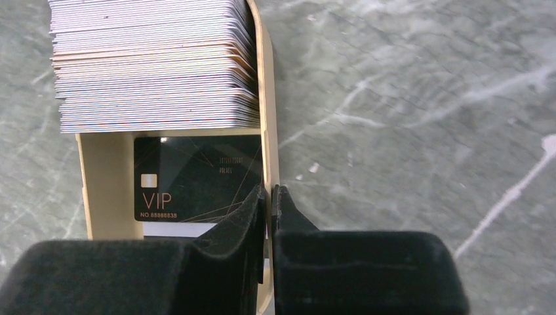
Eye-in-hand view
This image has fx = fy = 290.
Query: Give me the direct distance from the spot at 506,243 to the spot at 56,189. I need it in inches. Just the number.
Result: 11.8
Query: Where along the depth axis is the spot at 56,189, counting from the camera (inches)? Just the number.
Result: 8.0
Query: Out of the spot at 414,163 and the spot at 16,63, which one is the farther away?
Result: spot at 16,63
Query: Please estimate how far the spot at 414,163 lies from the spot at 456,201. I need it in inches. Just the number.
Result: 1.3
Query: Could you tell me how far apart the spot at 513,152 and the spot at 16,63 really are (inches)? Just the number.
Result: 12.8
Query: The spot at 513,152 — depth (inches)? Just the number.
Result: 6.4
Query: How far away from the viewer does the spot at 491,292 sit (inches)? Just the number.
Result: 6.8
Query: Quick one: depth of the spot at 456,201 (inches)? Just the number.
Result: 6.6
